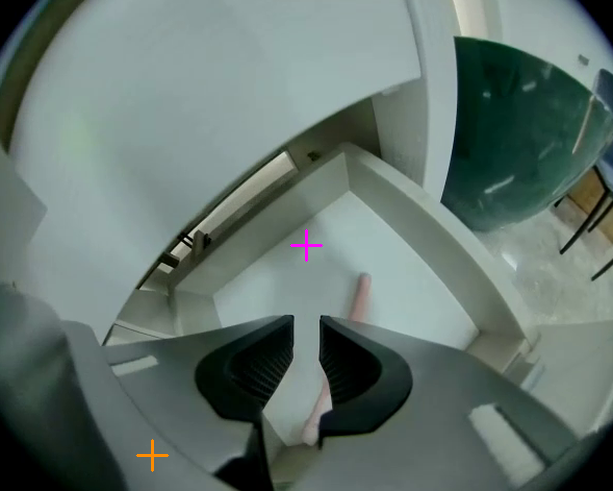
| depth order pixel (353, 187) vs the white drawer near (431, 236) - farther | pixel (353, 187) |
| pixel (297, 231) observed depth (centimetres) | 17.7 |
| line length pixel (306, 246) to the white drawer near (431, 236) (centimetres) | 11.7 |
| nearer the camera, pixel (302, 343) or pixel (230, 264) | pixel (302, 343) |
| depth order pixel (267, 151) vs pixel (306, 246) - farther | pixel (306, 246) |
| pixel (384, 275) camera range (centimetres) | 13.7 |
